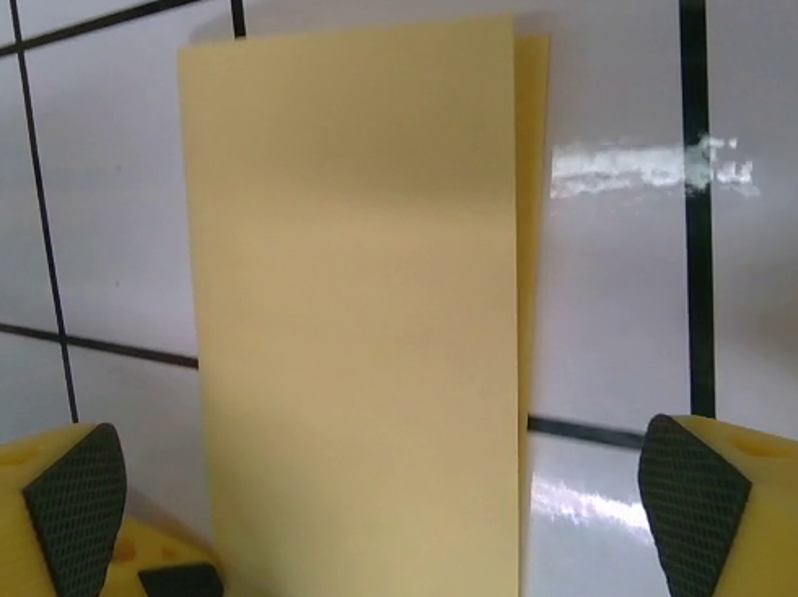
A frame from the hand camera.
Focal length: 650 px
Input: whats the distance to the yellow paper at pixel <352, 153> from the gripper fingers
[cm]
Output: 7.0
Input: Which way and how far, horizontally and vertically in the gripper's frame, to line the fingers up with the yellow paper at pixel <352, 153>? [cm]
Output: left 0.6 / up 2.1
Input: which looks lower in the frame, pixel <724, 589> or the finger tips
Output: pixel <724, 589>
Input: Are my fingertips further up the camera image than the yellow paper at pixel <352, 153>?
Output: no
